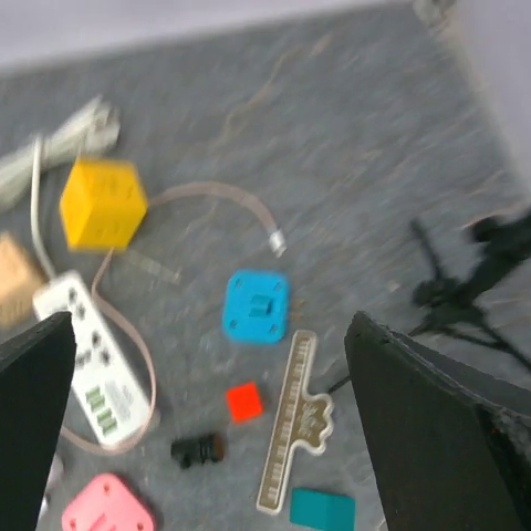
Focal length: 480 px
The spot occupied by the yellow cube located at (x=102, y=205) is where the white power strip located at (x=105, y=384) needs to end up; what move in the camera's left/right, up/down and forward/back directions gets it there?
left by 0.7 centimetres, up by 15.2 centimetres, forward by 2.0 centimetres
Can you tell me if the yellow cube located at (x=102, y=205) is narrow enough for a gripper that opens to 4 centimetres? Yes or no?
no
